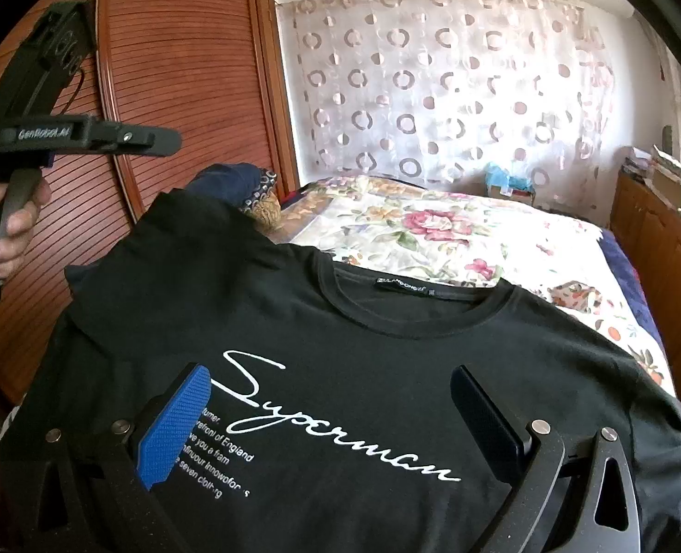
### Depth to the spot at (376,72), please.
Around 150.0 cm.

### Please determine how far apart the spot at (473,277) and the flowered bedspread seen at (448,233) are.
Around 23.6 cm.

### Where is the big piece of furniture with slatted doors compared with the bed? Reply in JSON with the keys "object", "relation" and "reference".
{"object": "wooden wardrobe", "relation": "to the left of", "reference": "bed"}

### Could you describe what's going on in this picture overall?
A black T-shirt with white script lettering is spread out in front of the camera, with dark gripper fingers at the lower edge and another handheld device at the upper left. Behind it is a bedroom with a flower-patterned bed, wooden furniture on both sides and pale curtains decorated with circles. A person's hand is partly visible at the left edge, holding the device.

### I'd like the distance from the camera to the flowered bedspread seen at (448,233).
Around 88.2 cm.

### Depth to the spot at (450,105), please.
Around 144.5 cm.

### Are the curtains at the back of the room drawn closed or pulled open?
Drawn closed

